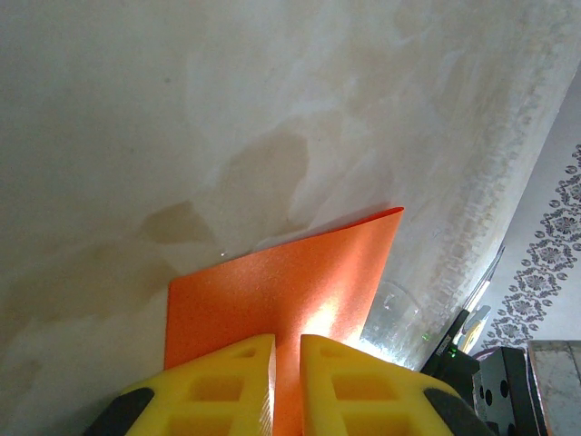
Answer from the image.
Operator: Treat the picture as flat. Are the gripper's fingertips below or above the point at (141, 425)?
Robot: Above.
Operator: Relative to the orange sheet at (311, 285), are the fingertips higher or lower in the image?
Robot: Lower.
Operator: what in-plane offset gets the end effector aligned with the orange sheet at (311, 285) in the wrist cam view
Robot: Right by 0.7 cm and up by 1.0 cm.
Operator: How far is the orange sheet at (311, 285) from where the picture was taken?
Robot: 10.3 cm.
